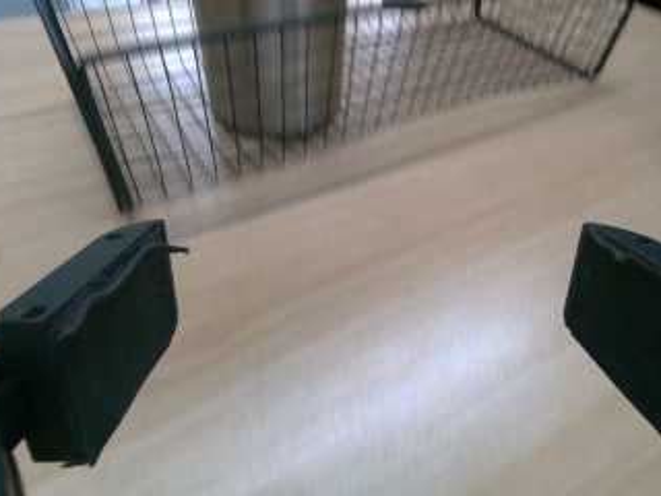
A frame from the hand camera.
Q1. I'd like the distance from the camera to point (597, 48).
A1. Point (597, 48) sits about 37.4 cm away.

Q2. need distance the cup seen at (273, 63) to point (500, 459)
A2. Looks like 21.6 cm.

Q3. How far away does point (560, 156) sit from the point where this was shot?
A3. About 27.2 cm.

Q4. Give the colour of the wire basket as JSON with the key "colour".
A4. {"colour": "black"}

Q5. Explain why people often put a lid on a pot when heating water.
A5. A lid traps heat and steam, so the water boils sooner and uses less energy.

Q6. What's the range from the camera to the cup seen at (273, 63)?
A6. Its depth is about 24.5 cm.

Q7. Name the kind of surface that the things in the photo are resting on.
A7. A light wood-grain tabletop

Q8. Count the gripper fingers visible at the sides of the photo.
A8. Two

